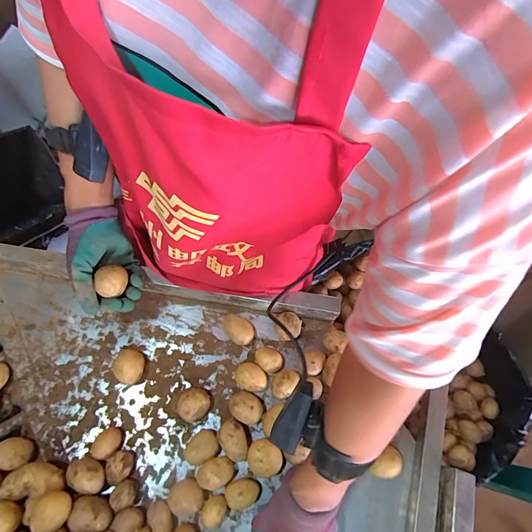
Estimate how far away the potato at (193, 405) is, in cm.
47.3
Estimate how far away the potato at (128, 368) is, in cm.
48.4
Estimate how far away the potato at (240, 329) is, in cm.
51.8
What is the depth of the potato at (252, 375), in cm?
49.1
